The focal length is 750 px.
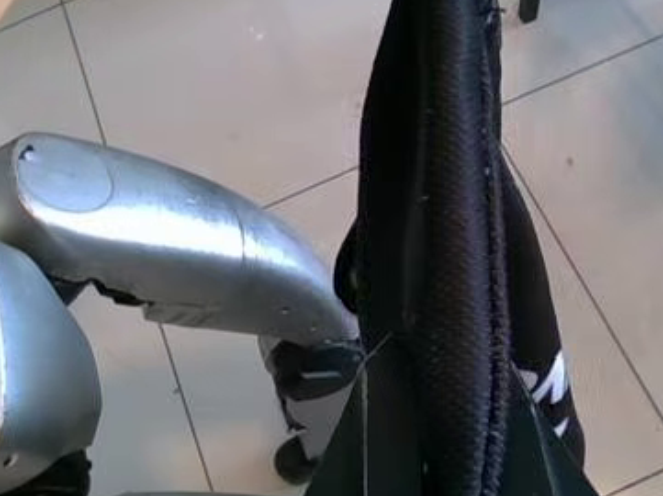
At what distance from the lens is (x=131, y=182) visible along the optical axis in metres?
0.389

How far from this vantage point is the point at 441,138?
0.089m

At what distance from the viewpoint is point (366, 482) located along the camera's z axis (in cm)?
6.8

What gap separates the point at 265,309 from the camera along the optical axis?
1.569 feet

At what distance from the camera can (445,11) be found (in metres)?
0.102

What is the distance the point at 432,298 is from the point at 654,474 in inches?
33.11

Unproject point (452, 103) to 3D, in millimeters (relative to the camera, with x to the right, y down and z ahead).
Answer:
(15, -18, 92)

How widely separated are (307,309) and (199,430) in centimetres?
45.9

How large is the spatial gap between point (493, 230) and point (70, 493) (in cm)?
30.1

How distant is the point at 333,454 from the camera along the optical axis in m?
0.075

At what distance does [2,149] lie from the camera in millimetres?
358

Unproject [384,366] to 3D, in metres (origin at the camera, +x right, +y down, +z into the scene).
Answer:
(0.006, 0.013, 0.082)

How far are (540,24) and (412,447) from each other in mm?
1091

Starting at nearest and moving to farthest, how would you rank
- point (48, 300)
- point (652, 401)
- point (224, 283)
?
point (48, 300) < point (224, 283) < point (652, 401)

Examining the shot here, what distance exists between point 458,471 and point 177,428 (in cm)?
88.0

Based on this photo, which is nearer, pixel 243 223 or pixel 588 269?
pixel 243 223

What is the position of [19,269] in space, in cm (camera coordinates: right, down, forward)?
(-12.5, 0.9, 30.5)

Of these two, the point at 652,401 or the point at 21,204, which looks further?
the point at 652,401

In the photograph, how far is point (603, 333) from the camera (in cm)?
88.0

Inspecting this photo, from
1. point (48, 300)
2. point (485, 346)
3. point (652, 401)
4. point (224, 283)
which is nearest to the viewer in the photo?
point (485, 346)

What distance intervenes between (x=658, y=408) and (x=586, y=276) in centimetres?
17.9

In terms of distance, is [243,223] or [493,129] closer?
[493,129]

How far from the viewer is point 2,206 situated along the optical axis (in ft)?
1.123
